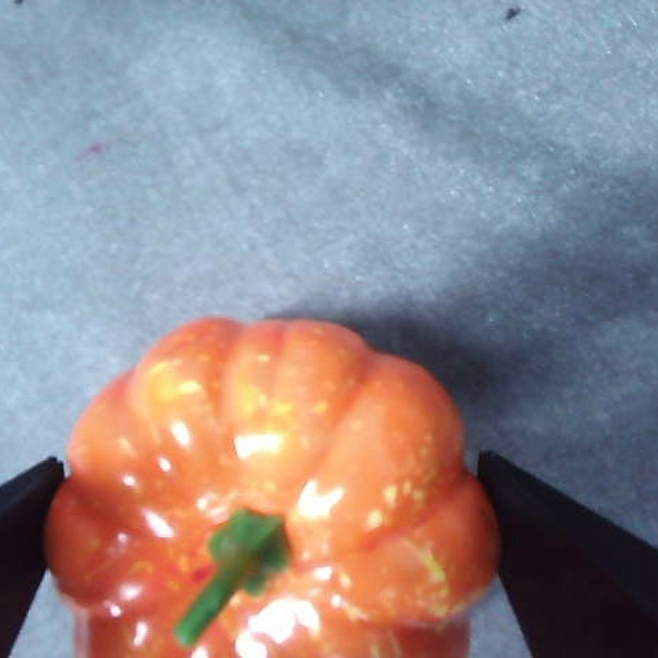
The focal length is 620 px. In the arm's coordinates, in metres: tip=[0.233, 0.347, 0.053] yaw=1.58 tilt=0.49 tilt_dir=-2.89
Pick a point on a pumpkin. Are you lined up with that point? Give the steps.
Pumpkin: at (266, 495)
Going straight down, the gripper lands at: (274, 475)
Offset right in the image ≈ 0.002 m
Offset up in the image ≈ 0.000 m
Image right, in the arm's axes = (cos(yaw), sin(yaw)) = (cos(1.58), sin(1.58)) = (-0.009, 1.000)
Image up, in the arm's axes = (-sin(yaw), cos(yaw)) = (-1.000, -0.009)
Move = offset right × image right + offset up × image up = 0.002 × (-0.009, 1.000) + 0.000 × (-1.000, -0.009) = (0.000, 0.002) m
New position = tip + move = (0.233, 0.347) + (0.000, 0.002) = (0.233, 0.349) m
Length of the move = √(0.000² + 0.002²) = 0.002 m
Lined up (within 0.02 m)? 0.002 < 0.02, so yes
